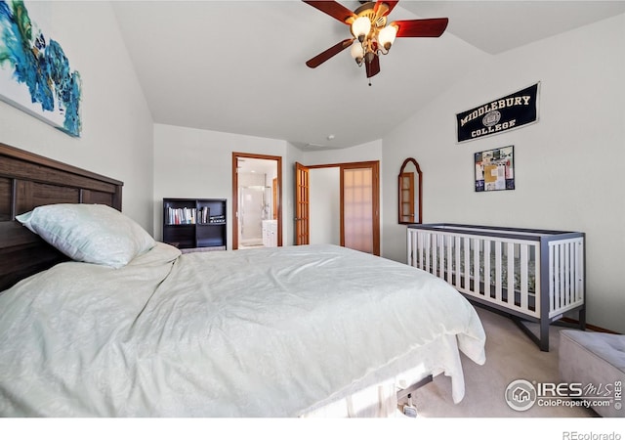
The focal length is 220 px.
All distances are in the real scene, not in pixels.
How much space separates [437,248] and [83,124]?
3430 mm

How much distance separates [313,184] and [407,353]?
5290 mm

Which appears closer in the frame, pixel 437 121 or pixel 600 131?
pixel 600 131

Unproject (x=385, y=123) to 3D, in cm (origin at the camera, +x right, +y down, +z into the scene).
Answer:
(125, -166, 384)

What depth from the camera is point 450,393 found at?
1.31 m

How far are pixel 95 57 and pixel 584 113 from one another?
3992 millimetres

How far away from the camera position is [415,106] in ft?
11.3

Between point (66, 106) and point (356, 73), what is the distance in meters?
2.69

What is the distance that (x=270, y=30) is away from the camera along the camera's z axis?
216 cm

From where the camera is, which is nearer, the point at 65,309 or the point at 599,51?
the point at 65,309

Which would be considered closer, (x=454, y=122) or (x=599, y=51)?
(x=599, y=51)

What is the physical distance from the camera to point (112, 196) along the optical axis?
5.92 feet

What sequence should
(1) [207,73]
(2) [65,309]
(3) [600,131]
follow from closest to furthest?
(2) [65,309]
(3) [600,131]
(1) [207,73]

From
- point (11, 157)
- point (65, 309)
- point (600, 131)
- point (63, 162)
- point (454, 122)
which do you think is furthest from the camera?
point (454, 122)

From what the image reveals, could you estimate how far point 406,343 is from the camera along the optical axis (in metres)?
1.00

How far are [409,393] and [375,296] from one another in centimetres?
61

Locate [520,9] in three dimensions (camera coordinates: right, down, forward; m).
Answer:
(1.85, -1.87, 1.98)

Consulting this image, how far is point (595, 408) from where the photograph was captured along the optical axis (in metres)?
1.12

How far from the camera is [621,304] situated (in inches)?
72.5

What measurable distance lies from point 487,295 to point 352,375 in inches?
76.5

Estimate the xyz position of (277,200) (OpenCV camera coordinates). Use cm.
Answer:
(-66, -36, 426)

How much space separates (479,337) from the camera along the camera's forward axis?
3.91ft

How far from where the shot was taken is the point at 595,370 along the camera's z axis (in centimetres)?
114
